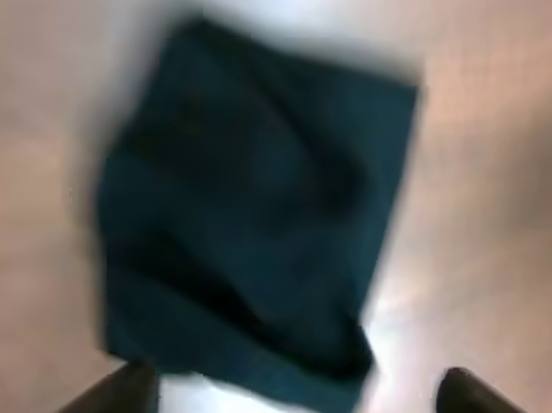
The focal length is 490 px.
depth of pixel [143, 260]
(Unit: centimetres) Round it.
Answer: It's about 33 cm away.
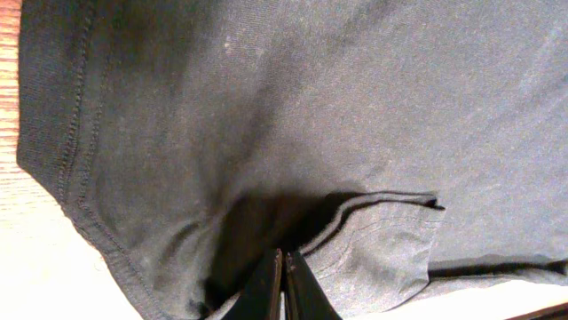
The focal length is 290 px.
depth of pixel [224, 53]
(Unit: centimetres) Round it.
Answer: It's about 11 cm away.
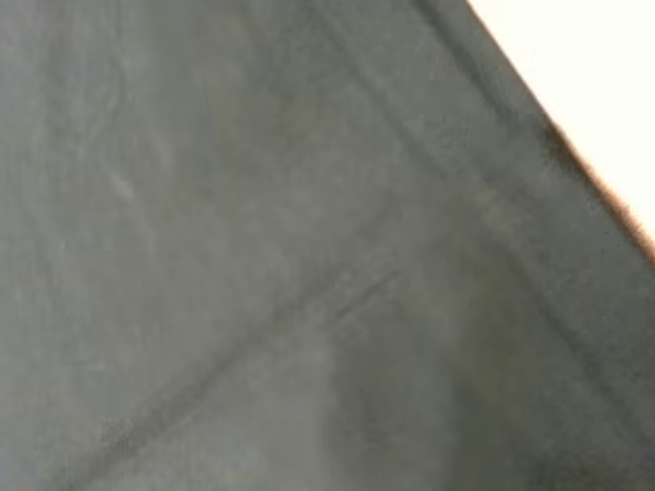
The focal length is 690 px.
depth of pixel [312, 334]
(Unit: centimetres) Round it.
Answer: It's about 15 cm away.
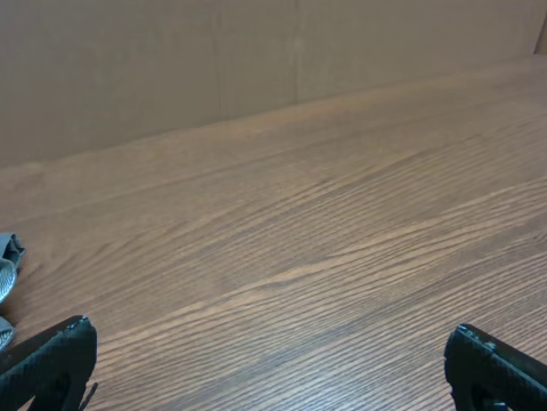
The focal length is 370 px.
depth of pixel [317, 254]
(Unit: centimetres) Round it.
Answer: It's about 36 cm away.
